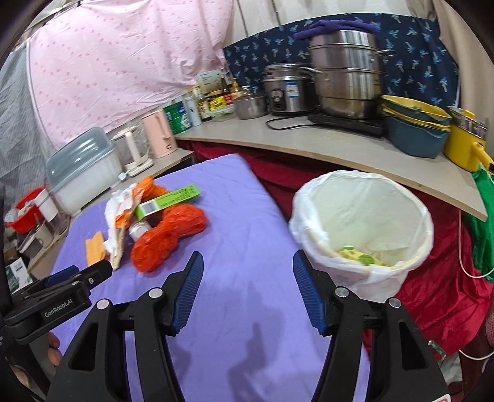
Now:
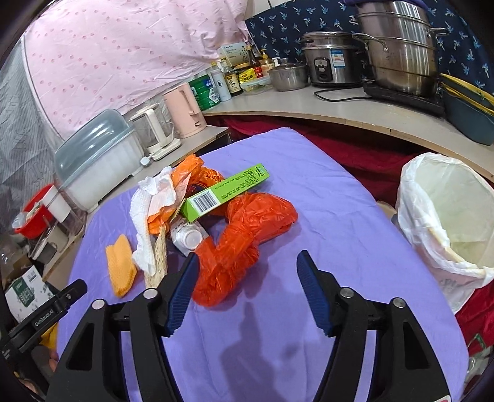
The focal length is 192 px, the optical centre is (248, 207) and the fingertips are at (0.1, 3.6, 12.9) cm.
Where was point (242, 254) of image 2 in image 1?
[163, 240]
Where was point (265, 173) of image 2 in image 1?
[197, 191]
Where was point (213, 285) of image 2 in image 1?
[145, 257]
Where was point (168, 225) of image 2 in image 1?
[129, 222]
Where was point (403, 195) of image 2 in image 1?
[295, 206]
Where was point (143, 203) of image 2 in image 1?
[114, 207]
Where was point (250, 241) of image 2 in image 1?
[167, 231]
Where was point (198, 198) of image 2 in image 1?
[145, 205]
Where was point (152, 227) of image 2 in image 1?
[118, 223]
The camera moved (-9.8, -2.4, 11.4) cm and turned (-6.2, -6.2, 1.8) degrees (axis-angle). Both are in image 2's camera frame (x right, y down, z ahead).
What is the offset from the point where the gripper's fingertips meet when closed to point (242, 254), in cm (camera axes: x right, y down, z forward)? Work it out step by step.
Match in image 1: (163, 240)
Lens distortion: too large to triangulate
Estimated depth: about 18.6 cm
Right of the camera = (x - centre x) * depth / focal length = (242 - 248) * 18.6 / 192 = -0.6 cm
Down from the camera = (y - centre y) * depth / focal length = (254 - 207) * 18.6 / 192 = 4.6 cm
Offset = (right, down, depth) - fingertips = (-0.6, 4.6, 18.6) - (0.1, 3.6, 12.9) = (-0.7, 1.0, 5.7) cm
Is that point where the fingertips would close? no
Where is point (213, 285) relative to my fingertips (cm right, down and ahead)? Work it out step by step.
Match in image 1: (145, 257)
Lens distortion: too large to triangulate
Estimated depth: about 17.9 cm
Right of the camera: about -3.5 cm
Down from the camera: about 7.7 cm
Offset = (right, down, depth) - fingertips = (-3.5, 7.7, 17.9) - (0.1, 3.6, 12.9) = (-3.6, 4.1, 5.0) cm
Is that point where the fingertips would close? no
